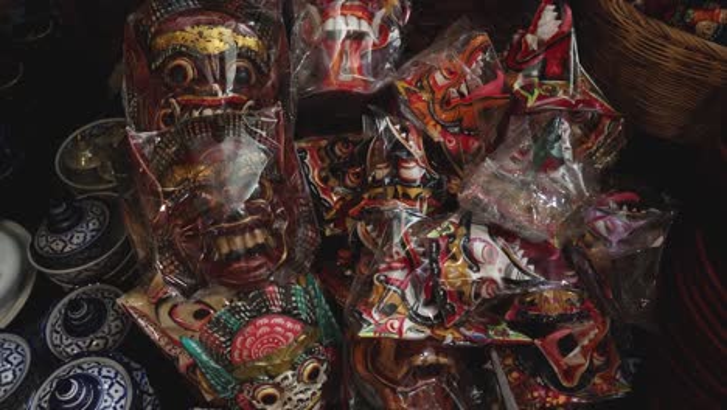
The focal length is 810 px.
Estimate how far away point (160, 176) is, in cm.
81.5
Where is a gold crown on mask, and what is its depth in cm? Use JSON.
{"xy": [207, 39], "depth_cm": 81.4}
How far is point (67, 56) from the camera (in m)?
1.155
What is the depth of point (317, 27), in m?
0.937
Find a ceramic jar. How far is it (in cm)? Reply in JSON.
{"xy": [83, 243], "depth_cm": 97.2}
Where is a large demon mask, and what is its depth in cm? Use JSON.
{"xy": [224, 201], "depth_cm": 77.4}
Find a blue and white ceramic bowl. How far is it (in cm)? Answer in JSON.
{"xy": [86, 322], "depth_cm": 93.8}
